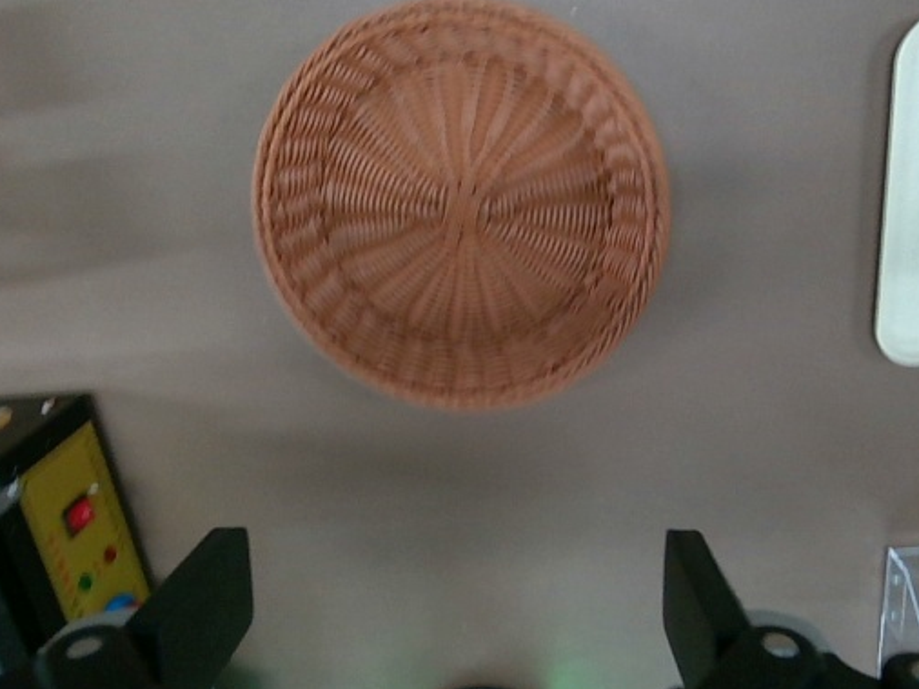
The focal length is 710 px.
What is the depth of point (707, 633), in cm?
11.4
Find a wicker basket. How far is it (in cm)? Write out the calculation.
Location: (460, 200)
Edge pixels: (314, 54), (609, 350)
Size in pixels = sqrt((609 - 314)**2 + (350 - 54)**2) = 418 px
Real size ~ 28.9 cm
Distance = focal length * real size / size in pixels = 710 * 28.9 / 418 = 49.1 cm
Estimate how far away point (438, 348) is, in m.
0.567
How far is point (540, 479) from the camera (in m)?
0.628
